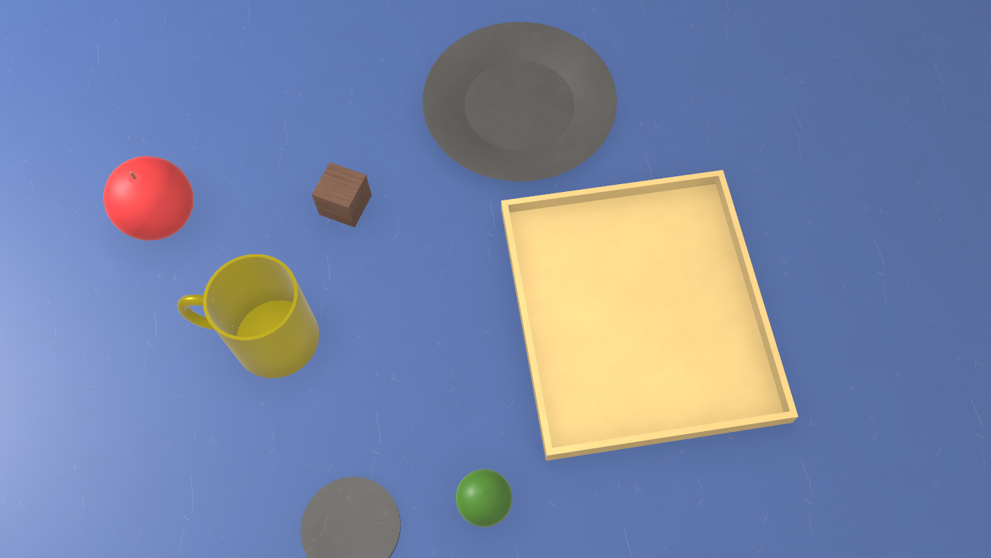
### How far away from the viewer does the block located at <342, 194> sit?
Approx. 896 millimeters

### Compute the norm of the vector from the spot at <556, 355> to the spot at <896, 518>.
Approx. 333 millimeters

### I'd like to know the distance between the coaster located at <350, 521> and the mug located at <255, 310>.
Approx. 230 millimeters

### depth from camera for the mug located at <255, 310>
Approx. 884 millimeters

### Say the depth of the coaster located at <350, 521>.
Approx. 796 millimeters

### So how far away from us is the tray located at <642, 316> in this picture?
Approx. 878 millimeters

